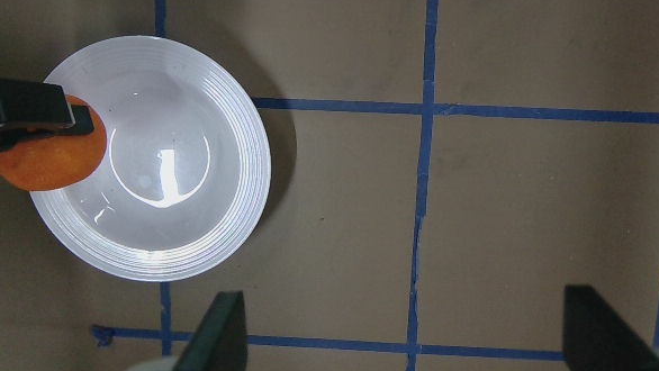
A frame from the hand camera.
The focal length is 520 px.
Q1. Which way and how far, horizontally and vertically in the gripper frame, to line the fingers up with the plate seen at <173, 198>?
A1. It's 0.190 m left and 0.061 m down.

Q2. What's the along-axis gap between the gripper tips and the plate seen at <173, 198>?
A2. Roughly 0.327 m ahead of the tips.

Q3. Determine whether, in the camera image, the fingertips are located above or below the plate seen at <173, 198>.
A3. In the camera image, the fingertips are below the plate seen at <173, 198>.

